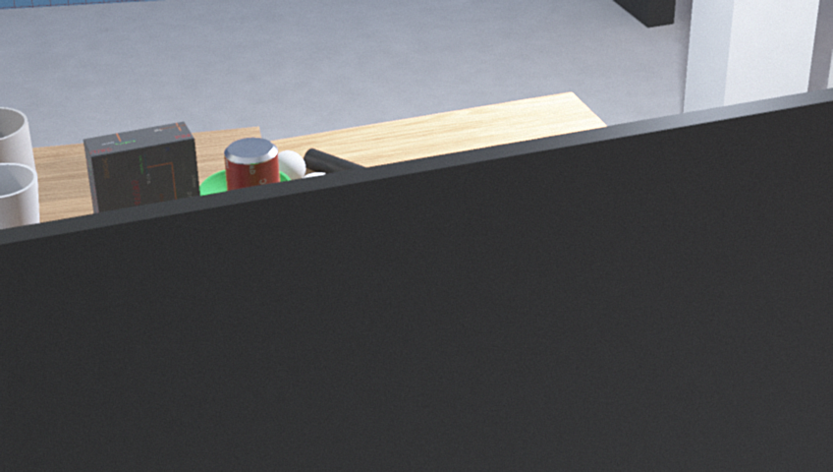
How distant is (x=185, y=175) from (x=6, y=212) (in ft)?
0.647

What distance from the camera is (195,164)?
1.350 metres

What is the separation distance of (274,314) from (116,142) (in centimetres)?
36.7

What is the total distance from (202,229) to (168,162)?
36.5 cm

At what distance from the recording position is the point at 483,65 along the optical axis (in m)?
3.784

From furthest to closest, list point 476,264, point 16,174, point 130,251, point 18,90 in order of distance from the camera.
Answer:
point 18,90, point 16,174, point 476,264, point 130,251

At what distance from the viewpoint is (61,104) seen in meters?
3.614

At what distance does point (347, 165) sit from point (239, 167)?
0.790ft

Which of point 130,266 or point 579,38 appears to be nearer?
point 130,266

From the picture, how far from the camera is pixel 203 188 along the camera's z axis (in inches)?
62.49

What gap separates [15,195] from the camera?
1.411 meters

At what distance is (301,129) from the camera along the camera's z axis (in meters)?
3.477

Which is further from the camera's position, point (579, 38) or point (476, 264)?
point (579, 38)

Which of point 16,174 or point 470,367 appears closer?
point 470,367

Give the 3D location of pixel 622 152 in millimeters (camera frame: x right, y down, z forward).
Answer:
(150, -61, 1072)

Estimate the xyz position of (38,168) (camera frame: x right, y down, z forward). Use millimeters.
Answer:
(-439, -78, 1703)

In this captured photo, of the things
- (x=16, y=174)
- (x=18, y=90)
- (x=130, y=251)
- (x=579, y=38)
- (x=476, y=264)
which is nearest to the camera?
(x=130, y=251)

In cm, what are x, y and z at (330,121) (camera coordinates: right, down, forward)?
(-20.6, -27.4, 351.1)

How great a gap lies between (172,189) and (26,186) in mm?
203

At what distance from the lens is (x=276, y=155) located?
4.733ft

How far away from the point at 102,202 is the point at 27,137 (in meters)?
0.333

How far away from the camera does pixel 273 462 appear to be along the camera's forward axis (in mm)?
1103

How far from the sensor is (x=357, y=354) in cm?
108.1
